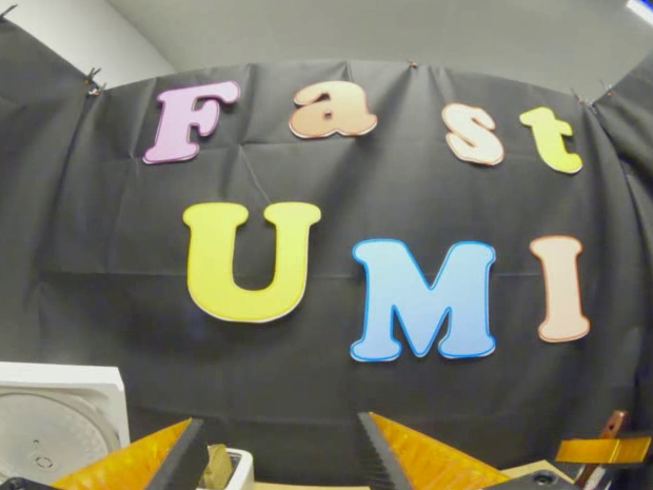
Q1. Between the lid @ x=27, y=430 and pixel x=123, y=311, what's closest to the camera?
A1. The lid @ x=27, y=430 is closer.

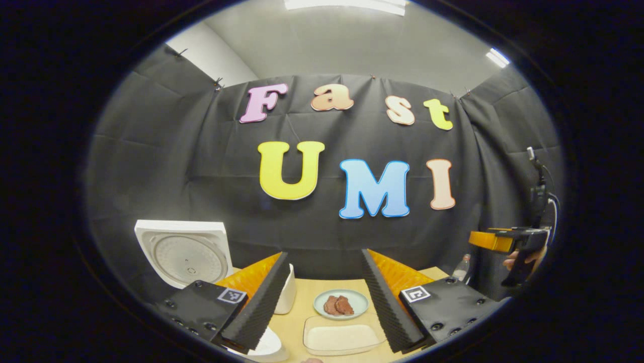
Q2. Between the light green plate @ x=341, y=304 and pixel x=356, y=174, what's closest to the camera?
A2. The light green plate @ x=341, y=304 is closer.

